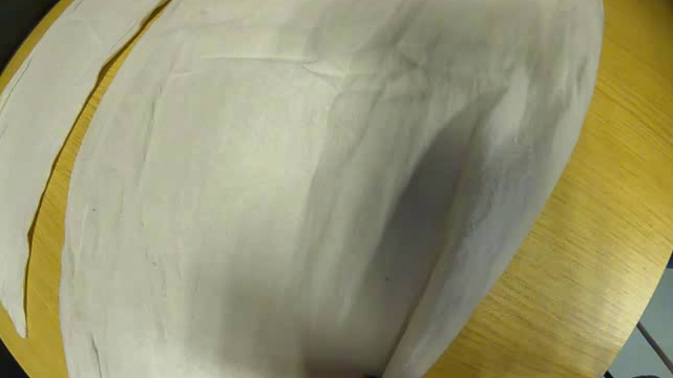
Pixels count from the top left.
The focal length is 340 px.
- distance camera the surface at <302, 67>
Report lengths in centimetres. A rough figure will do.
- Around 14 centimetres.
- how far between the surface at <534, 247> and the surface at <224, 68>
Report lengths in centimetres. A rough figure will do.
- approx 17 centimetres
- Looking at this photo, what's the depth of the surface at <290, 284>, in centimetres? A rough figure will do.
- Estimated at 13 centimetres.
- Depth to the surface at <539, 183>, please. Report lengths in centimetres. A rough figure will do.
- Looks like 11 centimetres.
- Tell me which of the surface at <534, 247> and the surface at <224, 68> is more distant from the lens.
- The surface at <224, 68> sits farther back.
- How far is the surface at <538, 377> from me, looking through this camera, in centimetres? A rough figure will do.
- Roughly 10 centimetres from the viewpoint.
